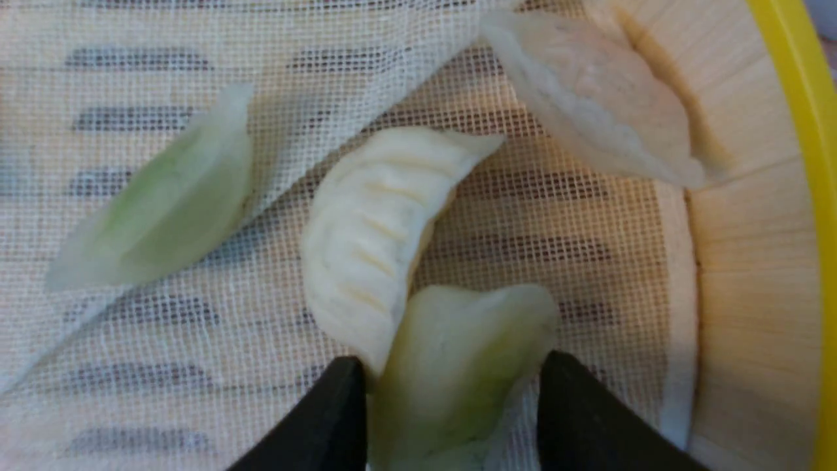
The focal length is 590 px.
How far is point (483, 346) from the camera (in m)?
0.102
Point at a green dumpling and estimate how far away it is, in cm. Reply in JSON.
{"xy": [457, 340], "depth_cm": 10.1}
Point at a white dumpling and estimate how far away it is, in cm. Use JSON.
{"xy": [372, 229], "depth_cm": 10.6}
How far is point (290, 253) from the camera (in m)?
0.127
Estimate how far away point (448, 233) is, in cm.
12.9
